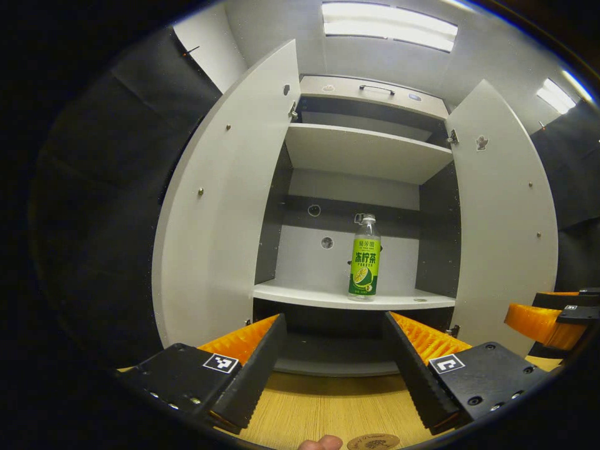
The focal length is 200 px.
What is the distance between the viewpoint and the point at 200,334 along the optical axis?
176mm

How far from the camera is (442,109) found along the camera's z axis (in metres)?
0.427

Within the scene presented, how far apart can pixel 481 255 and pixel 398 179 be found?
42.7 cm

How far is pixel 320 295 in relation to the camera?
0.419m

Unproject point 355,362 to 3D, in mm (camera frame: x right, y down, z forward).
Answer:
(111, 379, 370)

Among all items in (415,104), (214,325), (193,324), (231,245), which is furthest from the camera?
(415,104)

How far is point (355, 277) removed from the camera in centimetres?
38.9

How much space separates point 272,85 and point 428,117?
1.555ft

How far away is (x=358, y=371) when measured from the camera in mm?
323

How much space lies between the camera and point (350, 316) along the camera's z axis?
567 mm

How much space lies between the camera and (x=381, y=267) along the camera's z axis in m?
0.607

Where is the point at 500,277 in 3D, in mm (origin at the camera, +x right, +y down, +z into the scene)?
(340, 107, 207)

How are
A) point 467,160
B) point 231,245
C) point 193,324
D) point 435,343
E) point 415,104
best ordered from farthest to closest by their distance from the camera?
1. point 415,104
2. point 467,160
3. point 231,245
4. point 193,324
5. point 435,343

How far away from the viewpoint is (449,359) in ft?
0.171

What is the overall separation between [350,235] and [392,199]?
20.3 cm

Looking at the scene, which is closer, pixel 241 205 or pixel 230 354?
pixel 230 354

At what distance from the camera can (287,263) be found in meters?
0.639

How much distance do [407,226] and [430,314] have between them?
341 mm

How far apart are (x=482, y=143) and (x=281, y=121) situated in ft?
1.481

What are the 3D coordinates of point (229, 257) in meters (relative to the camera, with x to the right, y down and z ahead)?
(-0.099, 0.049, 0.265)

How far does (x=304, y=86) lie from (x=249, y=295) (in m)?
0.656

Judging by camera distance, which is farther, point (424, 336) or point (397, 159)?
point (397, 159)

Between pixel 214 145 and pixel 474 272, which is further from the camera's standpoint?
pixel 474 272
